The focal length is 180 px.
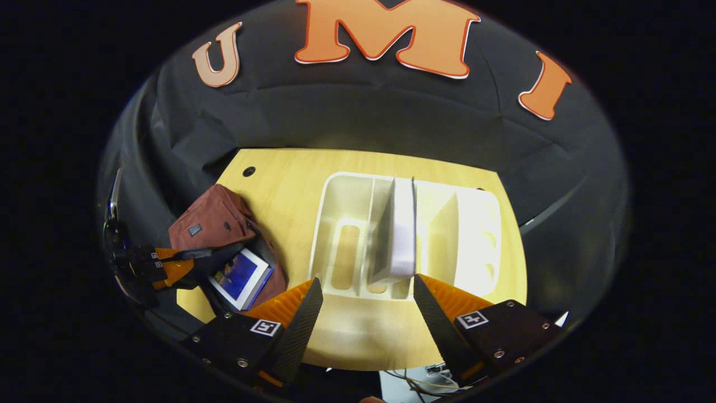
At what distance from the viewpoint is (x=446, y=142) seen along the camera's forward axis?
1.598 ft

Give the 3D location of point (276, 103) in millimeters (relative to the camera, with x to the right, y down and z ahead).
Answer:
(-230, -323, 384)

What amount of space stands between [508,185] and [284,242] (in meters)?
0.939

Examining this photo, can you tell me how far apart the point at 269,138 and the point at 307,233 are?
16.19 inches

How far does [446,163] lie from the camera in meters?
0.620

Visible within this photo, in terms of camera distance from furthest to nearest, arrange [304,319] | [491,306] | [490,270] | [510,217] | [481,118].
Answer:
[510,217], [481,118], [490,270], [304,319], [491,306]

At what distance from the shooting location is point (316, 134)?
20.52 inches

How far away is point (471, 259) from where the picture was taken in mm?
268

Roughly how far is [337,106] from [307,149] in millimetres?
263

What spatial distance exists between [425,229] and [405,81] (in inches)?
16.41

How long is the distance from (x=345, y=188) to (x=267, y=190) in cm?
31.8

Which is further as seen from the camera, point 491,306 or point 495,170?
point 495,170

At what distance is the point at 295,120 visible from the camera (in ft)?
1.502

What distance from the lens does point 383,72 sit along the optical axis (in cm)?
28.0

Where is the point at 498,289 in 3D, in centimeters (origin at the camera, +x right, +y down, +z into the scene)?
(41.6, 28.5, 35.7)

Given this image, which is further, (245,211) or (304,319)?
(245,211)

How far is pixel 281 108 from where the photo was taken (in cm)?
40.2

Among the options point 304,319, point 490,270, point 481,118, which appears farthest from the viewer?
point 481,118

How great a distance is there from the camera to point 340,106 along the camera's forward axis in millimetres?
401

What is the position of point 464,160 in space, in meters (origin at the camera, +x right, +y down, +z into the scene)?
(0.394, -0.191, 0.572)

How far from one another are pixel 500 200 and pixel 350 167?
1.948 feet

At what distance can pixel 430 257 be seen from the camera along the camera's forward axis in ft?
1.316

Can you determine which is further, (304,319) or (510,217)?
(510,217)
